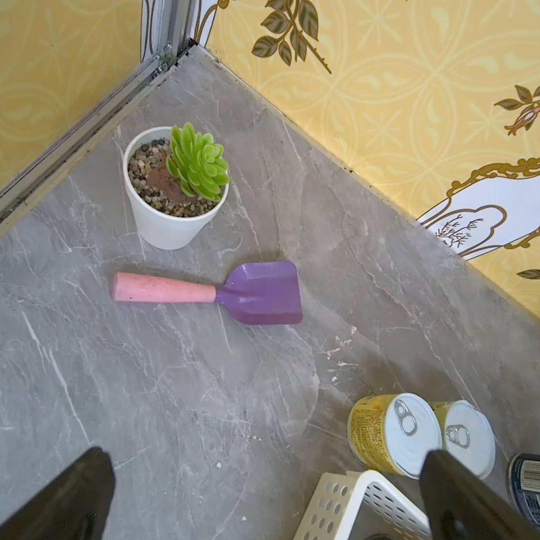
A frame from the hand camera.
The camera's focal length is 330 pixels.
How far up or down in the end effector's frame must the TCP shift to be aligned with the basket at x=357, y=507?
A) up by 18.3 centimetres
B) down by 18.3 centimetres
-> B) down by 18.3 centimetres
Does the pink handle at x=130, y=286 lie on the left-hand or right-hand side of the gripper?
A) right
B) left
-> B) left
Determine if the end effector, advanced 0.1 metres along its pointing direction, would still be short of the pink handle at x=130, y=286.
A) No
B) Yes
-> B) Yes
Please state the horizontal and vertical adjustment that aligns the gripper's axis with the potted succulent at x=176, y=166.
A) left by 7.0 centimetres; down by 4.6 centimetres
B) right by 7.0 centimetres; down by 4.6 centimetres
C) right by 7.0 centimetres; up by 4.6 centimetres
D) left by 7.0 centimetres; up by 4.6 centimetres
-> D) left by 7.0 centimetres; up by 4.6 centimetres
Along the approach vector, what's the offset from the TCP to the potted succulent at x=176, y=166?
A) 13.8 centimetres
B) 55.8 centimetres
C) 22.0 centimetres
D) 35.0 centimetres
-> C) 22.0 centimetres
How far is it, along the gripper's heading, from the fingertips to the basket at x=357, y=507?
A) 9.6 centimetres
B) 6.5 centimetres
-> A) 9.6 centimetres
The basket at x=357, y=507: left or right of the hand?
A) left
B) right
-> B) right
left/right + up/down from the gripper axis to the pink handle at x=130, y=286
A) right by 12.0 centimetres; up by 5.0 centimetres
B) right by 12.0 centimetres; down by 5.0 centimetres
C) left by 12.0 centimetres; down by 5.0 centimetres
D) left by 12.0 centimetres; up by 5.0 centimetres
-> C) left by 12.0 centimetres; down by 5.0 centimetres
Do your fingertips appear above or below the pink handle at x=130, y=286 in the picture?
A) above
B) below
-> B) below
